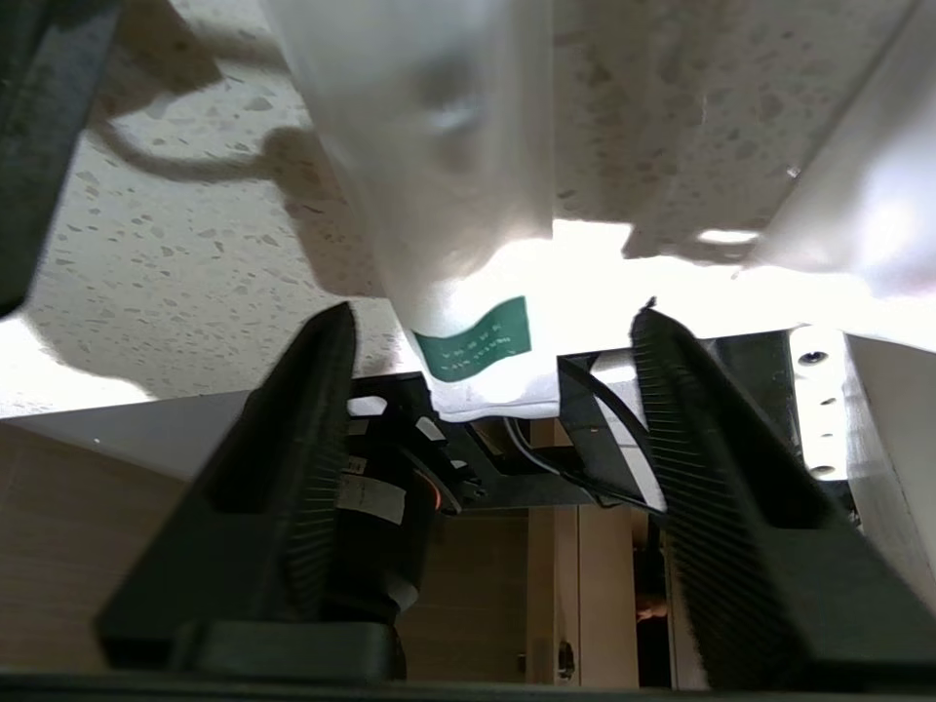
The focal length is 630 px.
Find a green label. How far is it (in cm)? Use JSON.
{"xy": [462, 354], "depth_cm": 15.2}
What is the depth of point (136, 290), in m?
0.165
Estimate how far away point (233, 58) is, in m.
0.095
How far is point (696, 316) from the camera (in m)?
0.155
